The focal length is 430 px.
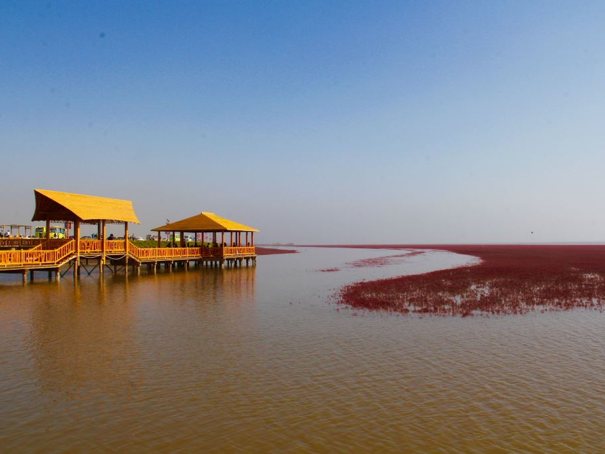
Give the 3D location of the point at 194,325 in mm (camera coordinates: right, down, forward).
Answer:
(-4098, 3734, 16166)

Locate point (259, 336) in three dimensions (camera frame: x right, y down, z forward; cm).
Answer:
(-148, 373, 1449)

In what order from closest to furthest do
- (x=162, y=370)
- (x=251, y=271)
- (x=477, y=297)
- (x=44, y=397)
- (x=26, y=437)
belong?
(x=26, y=437) → (x=44, y=397) → (x=162, y=370) → (x=477, y=297) → (x=251, y=271)

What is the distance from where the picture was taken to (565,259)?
201 feet

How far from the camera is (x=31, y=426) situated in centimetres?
763

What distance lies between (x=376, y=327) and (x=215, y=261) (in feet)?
124

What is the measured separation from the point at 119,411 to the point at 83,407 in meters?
0.85

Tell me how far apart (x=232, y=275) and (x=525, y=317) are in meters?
25.9

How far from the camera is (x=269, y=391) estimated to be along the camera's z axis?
9.39 meters

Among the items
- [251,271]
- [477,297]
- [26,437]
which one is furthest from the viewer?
[251,271]

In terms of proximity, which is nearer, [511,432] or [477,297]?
[511,432]

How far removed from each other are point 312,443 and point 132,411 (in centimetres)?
368

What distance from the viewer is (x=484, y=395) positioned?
9.21 m

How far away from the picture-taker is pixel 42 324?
52.0ft

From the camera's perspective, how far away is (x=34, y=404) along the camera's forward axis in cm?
856

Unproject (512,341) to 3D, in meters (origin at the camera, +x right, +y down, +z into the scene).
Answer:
(6.86, 3.76, 13.94)

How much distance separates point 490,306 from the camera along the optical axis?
21.1 m

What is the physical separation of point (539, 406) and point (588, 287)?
24.3m

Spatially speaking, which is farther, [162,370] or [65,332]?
[65,332]

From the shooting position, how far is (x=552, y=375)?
1053 cm

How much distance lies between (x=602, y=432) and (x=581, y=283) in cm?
2699

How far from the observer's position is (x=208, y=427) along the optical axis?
25.1ft

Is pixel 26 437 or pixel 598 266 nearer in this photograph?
pixel 26 437
